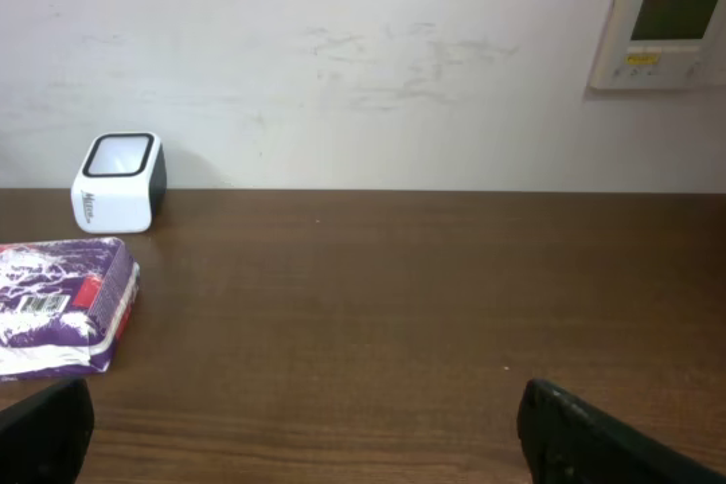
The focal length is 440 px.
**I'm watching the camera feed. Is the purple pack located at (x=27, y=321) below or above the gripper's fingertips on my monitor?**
Above

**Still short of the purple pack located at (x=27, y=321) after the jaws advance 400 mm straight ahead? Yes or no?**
No

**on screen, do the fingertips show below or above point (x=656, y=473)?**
Above

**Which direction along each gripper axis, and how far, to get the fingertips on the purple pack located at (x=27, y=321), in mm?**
191 mm to the left / 104 mm down / 175 mm forward

